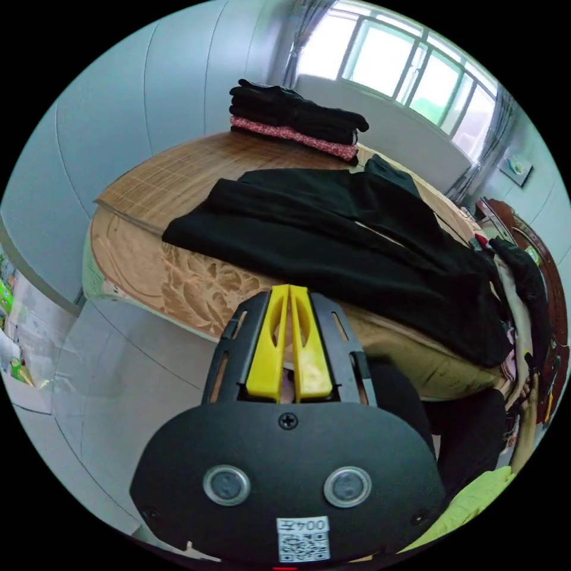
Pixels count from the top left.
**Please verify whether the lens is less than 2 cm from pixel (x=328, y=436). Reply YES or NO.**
NO.

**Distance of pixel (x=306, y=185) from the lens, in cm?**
34.2 cm.

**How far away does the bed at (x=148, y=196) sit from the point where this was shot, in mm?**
245 mm.

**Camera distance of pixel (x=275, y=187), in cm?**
31.9 cm.

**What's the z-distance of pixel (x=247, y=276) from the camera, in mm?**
224 mm.

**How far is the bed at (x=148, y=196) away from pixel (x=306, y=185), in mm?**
351 mm.

